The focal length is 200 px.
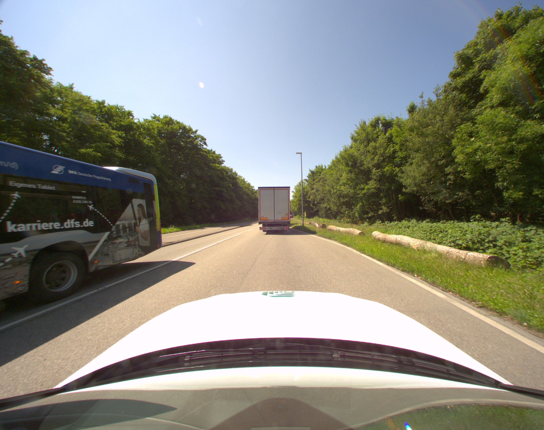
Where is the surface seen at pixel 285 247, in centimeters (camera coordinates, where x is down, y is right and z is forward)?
(154, 45, 955)

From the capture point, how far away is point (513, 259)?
5.13 meters

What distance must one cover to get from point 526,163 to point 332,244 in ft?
23.5

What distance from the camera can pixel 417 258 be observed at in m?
5.47

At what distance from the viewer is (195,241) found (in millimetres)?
13893

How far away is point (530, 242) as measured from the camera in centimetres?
581

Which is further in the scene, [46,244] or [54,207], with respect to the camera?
[54,207]

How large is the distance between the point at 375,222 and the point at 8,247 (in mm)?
22428

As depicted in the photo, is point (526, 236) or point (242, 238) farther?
point (242, 238)

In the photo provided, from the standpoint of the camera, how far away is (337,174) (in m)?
28.8

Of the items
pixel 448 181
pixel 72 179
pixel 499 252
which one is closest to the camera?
pixel 72 179

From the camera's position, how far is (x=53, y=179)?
13.4 ft

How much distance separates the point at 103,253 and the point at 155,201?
8.65ft

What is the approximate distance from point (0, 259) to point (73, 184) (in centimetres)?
183

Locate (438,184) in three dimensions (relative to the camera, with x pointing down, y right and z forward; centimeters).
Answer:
(-173, 983, 1226)

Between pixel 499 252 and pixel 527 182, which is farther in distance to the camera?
pixel 527 182

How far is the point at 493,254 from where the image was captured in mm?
5843

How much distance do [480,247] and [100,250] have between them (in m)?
11.4

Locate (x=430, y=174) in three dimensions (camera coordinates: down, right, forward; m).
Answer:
(-2.39, 9.53, 12.57)

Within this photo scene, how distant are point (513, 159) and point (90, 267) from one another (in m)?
12.5

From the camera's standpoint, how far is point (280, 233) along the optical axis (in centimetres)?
1717

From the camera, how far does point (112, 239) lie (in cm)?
531

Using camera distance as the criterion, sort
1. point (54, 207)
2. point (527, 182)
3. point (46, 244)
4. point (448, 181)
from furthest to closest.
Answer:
point (448, 181) → point (527, 182) → point (54, 207) → point (46, 244)
